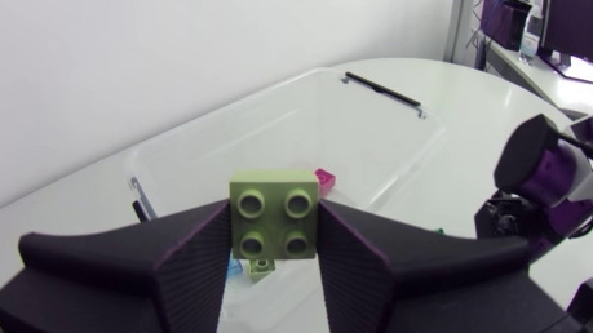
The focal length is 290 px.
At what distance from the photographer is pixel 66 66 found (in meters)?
0.364

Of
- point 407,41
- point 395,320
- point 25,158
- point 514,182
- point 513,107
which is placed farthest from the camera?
point 407,41

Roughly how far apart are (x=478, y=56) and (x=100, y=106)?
155.7 centimetres

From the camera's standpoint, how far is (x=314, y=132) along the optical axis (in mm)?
408

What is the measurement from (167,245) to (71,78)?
517mm

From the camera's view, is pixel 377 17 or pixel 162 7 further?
pixel 377 17

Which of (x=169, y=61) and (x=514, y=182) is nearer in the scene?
(x=514, y=182)

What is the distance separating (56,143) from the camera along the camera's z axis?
0.419 metres

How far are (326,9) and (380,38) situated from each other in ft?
0.990

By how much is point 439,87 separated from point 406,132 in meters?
0.489

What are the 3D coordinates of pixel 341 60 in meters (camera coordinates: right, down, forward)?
(0.139, -0.313, 0.823)

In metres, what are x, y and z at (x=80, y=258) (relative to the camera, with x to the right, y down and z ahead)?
(-0.034, 0.017, 0.037)

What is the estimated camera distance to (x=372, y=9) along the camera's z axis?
31.20 inches

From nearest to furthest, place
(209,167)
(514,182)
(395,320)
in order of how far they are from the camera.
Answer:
(395,320)
(514,182)
(209,167)

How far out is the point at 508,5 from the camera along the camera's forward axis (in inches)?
35.56

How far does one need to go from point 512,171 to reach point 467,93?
23.53 inches

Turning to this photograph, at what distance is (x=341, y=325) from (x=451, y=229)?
38.6cm

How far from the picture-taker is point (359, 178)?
458 millimetres

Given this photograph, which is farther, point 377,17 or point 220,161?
point 377,17

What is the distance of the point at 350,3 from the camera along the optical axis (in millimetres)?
718

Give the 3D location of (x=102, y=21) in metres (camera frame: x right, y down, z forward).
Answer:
(-0.325, -0.236, 0.367)

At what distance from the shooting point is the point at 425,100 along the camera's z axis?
0.652m

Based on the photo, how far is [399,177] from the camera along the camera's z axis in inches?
8.88
